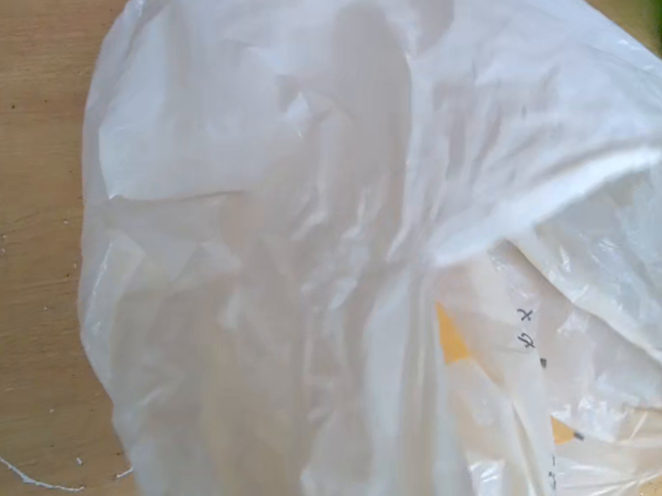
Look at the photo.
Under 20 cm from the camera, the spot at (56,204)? No
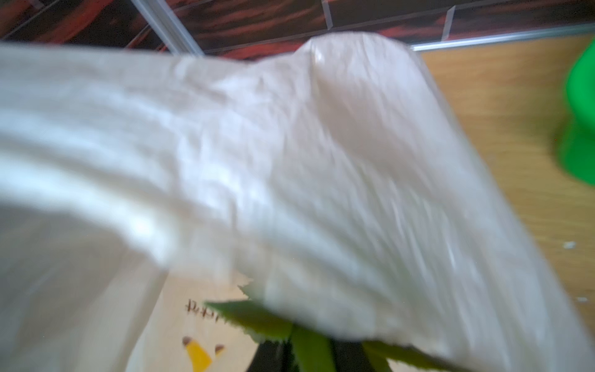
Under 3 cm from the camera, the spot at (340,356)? No
